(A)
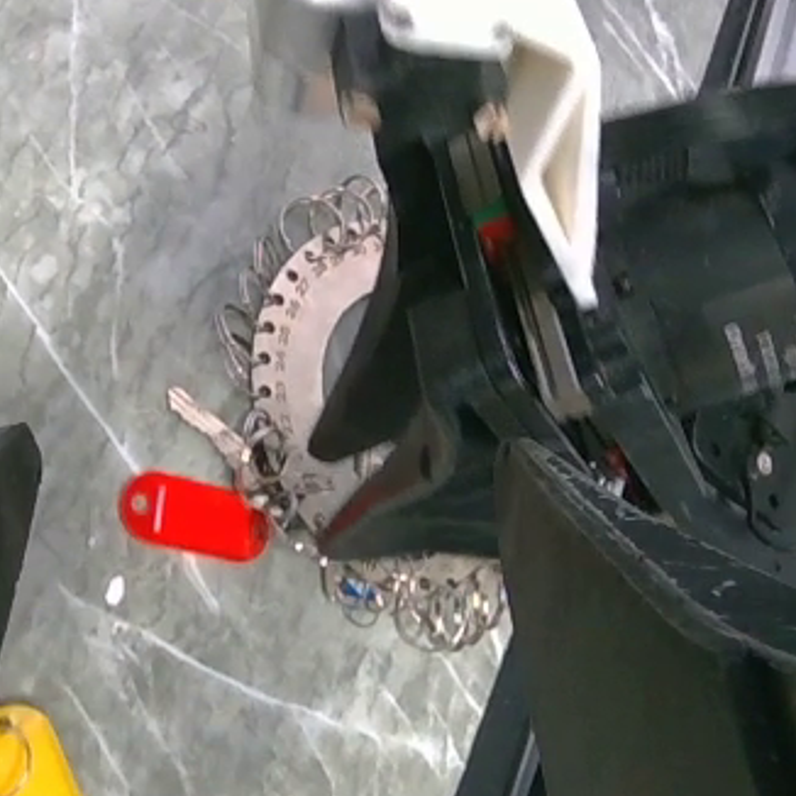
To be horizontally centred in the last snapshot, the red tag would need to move right.
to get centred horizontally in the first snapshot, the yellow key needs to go right.
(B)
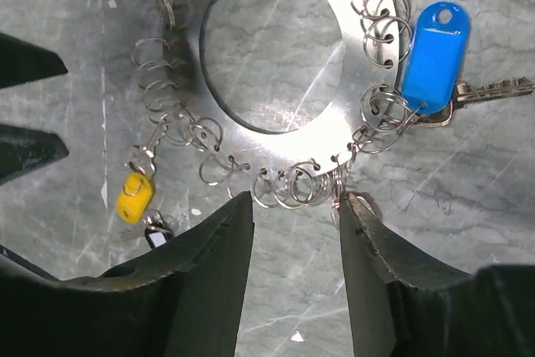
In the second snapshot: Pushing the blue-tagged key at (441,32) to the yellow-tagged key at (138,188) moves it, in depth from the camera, farther
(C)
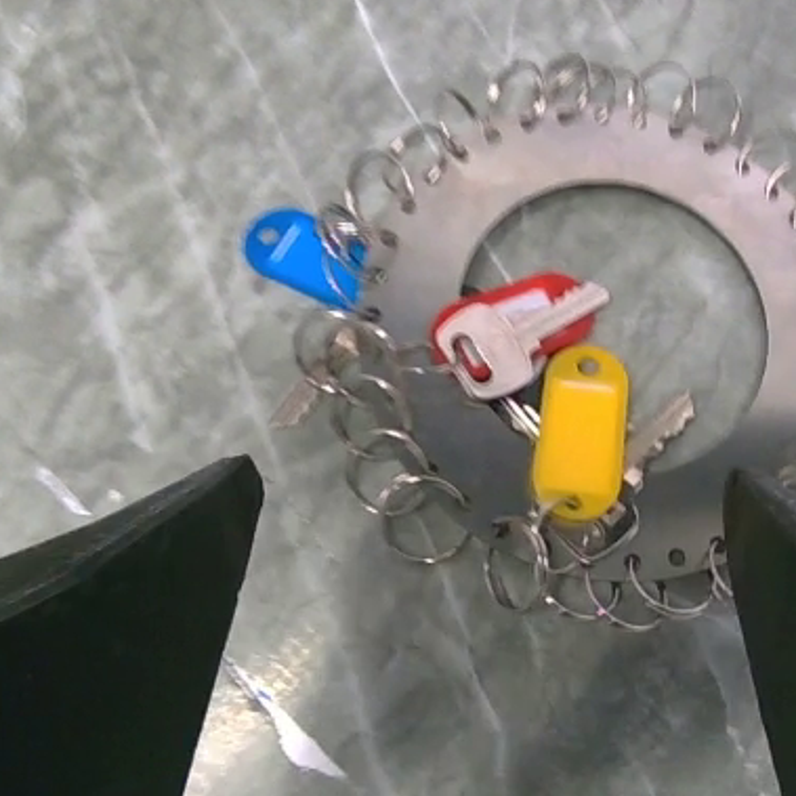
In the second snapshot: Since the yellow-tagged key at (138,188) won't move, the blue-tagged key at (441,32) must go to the left in the image to meet it.
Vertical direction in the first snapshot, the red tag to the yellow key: down.
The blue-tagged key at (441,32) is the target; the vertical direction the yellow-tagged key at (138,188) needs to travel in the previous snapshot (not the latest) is up.
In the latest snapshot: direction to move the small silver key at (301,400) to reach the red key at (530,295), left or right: right
